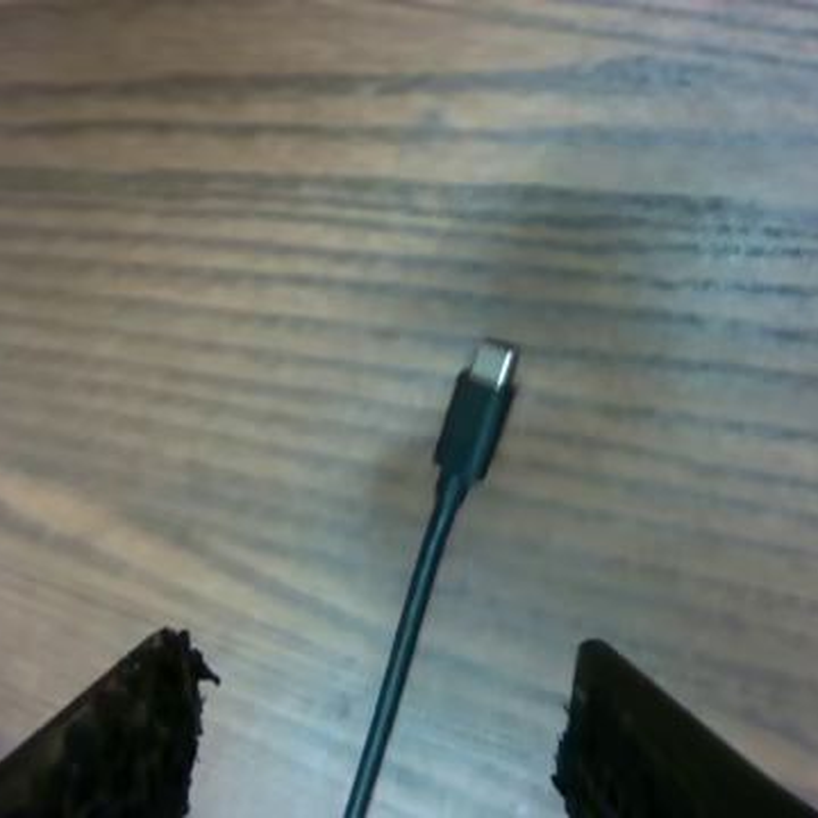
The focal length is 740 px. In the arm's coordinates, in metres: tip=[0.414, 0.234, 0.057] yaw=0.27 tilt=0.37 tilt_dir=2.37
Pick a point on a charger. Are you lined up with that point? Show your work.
Charger: at (446, 491)
Where the gripper would land: (453, 536)
Gap right in the picture ≈ -0.001 m
Gap up in the picture ≈ 0.010 m
Picture right, in the arm's axes = (cos(yaw), sin(yaw)) = (cos(0.27), sin(0.27)) = (0.964, 0.267)
Picture up, in the arm's axes = (-sin(yaw), cos(yaw)) = (-0.267, 0.964)
Move = gap right × picture right + gap up × picture up = -0.001 × (0.964, 0.267) + 0.010 × (-0.267, 0.964) = (-0.004, 0.009) m
Target = tip + move = (0.414, 0.234) + (-0.004, 0.009) = (0.410, 0.243) m
Distance to move = √((-0.004)² + 0.009²) = 0.010 m
Lined up (within 0.02 m)? 0.010 < 0.02, so yes
